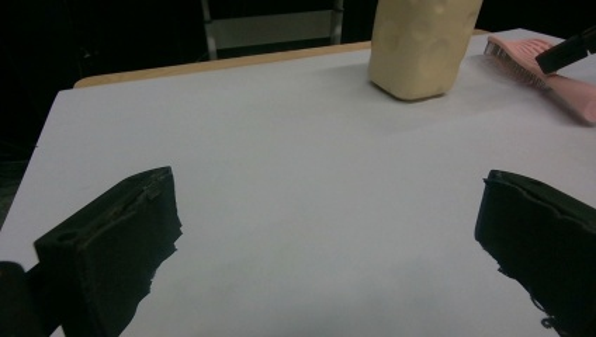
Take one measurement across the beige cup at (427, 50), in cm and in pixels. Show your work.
Physical size: about 9.8 cm
Edge pixels: (371, 50), (465, 50)
Size in pixels = 465 - 371 = 94 px
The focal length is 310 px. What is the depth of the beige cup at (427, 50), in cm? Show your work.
Distance = focal length * physical size / size in pixels = 310 * 9.8 / 94 = 32.3 cm
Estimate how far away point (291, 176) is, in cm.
24.1
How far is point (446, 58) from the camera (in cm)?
31.8
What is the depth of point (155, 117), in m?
0.31
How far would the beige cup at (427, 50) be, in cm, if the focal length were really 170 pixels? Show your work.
Distance = focal length * physical size / size in pixels = 170 * 9.8 / 94 = 17.7 cm
